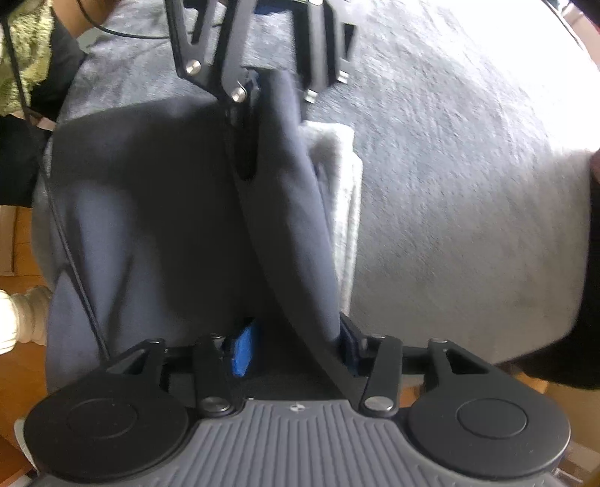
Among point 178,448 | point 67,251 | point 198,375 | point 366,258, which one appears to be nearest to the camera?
point 178,448

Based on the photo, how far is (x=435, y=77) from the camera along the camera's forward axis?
0.915 feet

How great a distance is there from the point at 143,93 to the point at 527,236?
1.695 feet

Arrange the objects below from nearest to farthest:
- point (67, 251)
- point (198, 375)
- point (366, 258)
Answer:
point (198, 375) < point (67, 251) < point (366, 258)

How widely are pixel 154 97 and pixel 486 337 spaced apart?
1.569ft

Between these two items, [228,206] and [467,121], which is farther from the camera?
[467,121]

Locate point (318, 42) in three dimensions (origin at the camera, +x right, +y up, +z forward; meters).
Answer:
(0.014, 0.136, 0.139)

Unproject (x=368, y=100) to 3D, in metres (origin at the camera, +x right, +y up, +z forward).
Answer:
(0.079, 0.171, 0.266)

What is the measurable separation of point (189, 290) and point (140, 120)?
0.134m

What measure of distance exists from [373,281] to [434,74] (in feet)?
0.944

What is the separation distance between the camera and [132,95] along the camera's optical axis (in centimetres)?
23.9

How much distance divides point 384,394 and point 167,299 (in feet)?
0.455

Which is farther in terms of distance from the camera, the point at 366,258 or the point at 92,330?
the point at 366,258

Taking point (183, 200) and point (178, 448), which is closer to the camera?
point (178, 448)

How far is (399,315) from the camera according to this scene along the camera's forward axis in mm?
259

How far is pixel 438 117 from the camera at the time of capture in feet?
0.899

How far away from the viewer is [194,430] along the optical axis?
0.048 m

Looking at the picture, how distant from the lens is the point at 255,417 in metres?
0.054

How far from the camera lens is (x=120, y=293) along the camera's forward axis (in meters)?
0.151

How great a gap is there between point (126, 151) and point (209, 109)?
0.211 ft

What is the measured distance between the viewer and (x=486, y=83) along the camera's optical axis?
0.289 meters

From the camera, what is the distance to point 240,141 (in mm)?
148

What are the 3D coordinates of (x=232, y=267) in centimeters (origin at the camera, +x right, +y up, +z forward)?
(-3.8, -0.7, 16.0)
